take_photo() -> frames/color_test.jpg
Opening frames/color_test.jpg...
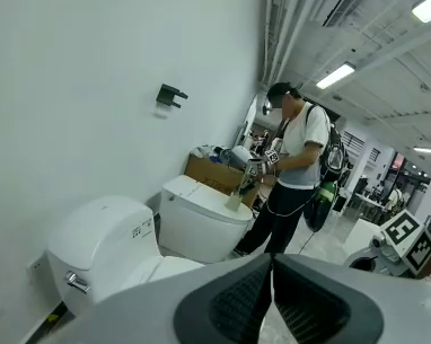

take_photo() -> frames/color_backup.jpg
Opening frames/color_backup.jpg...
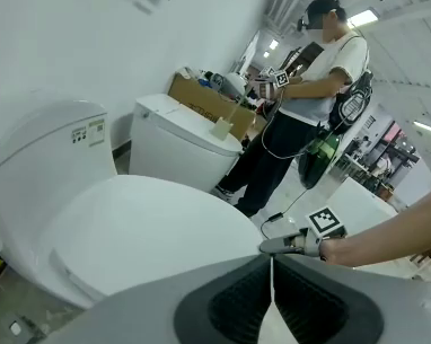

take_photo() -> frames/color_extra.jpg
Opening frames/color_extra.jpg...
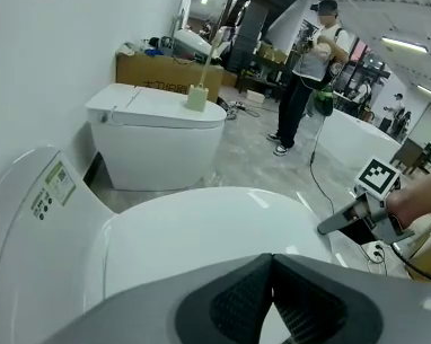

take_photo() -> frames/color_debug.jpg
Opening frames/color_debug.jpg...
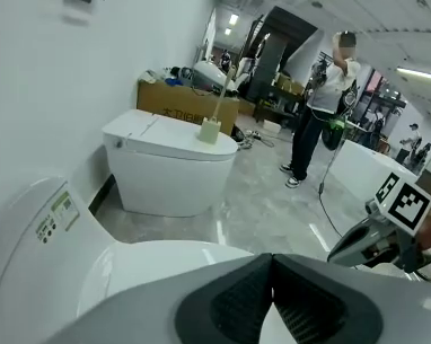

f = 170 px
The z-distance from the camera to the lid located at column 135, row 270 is 0.36 m.
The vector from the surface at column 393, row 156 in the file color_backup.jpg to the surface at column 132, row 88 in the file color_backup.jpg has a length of 5.86 m.
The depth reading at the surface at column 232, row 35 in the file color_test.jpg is 1.34 m.
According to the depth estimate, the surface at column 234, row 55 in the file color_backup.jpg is 3.18 m from the camera.
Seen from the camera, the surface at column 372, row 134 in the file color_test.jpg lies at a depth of 3.07 m.
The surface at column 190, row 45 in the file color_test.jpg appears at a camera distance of 0.93 m.
